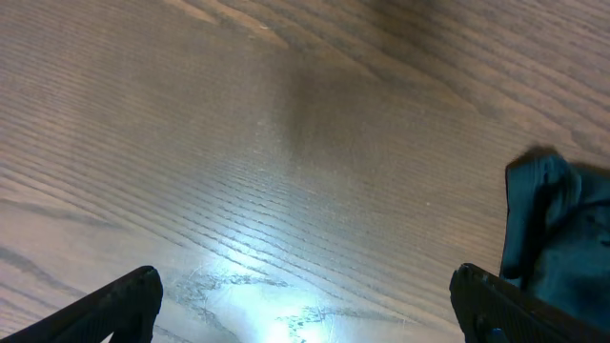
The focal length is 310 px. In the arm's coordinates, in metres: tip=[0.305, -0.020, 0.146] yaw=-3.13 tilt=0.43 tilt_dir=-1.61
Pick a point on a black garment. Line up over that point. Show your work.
Black garment: pixel (556, 258)
Where the gripper would land: (302, 208)
Gap right in the image ~ 0.209 m
Gap up in the image ~ -0.039 m
Image right, in the arm's axes = (cos(yaw), sin(yaw)) = (cos(-3.13), sin(-3.13)) = (-1.000, -0.012)
Image up, in the arm's axes = (-sin(yaw), cos(yaw)) = (0.012, -1.000)
Move = gap right * image right + gap up * image up = 0.209 * (-1.000, -0.012) + (-0.039) * (0.012, -1.000) = (-0.209, 0.036) m
Goal = tip + move = (0.305, -0.020) + (-0.209, 0.036) = (0.096, 0.016) m
Length of the move = sqrt((-0.209)**2 + 0.036**2) = 0.212 m
Lined up before moving (within 0.02 m)? 0.212 >= 0.02, so no
